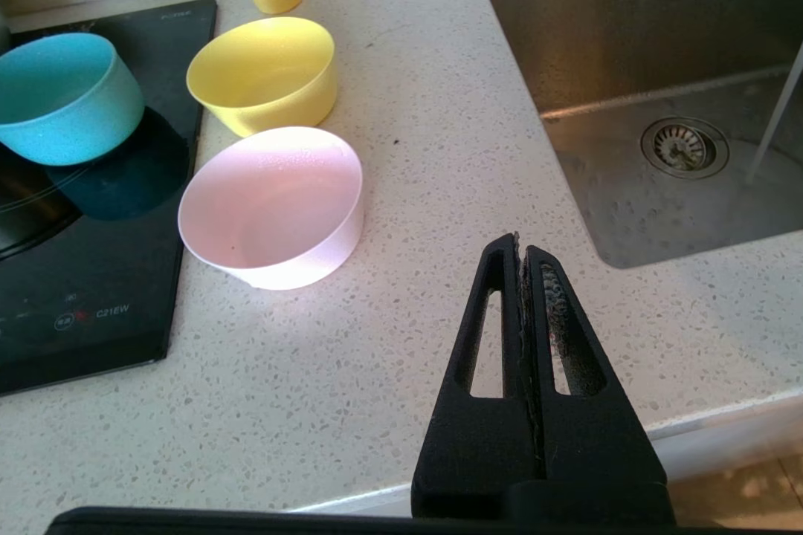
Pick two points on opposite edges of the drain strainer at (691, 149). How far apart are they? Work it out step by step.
True span ≈ 11.2 cm
Edges: (642, 137), (727, 158)
Apparent span = √((727 − 642)² + (158 − 137)²) = 88 px
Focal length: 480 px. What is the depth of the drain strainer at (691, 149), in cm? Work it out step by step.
Depth = focal length × true span ÷ apparent span = 480 × 11.2 ÷ 88 = 61.1 cm
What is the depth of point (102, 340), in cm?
32.0
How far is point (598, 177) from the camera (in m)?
0.63
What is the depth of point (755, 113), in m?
0.67
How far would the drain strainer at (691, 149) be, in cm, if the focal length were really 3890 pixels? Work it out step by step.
Depth = focal length × true span ÷ apparent span = 3890 × 11.2 ÷ 88 = 495.1 cm
